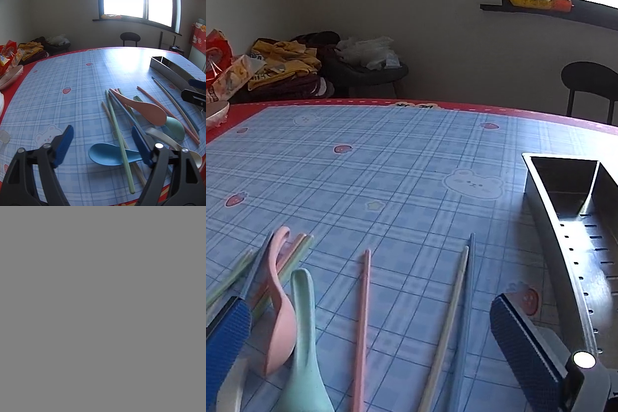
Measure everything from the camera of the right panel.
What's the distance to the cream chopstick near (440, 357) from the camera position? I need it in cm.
The depth is 16.8 cm.
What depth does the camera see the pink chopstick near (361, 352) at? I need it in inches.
6.8 in, roughly.
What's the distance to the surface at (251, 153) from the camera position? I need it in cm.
The depth is 42.7 cm.
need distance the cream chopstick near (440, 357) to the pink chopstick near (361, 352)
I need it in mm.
That's roughly 49 mm.
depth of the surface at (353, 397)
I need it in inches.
Roughly 5.8 in.
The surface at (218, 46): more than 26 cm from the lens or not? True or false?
True
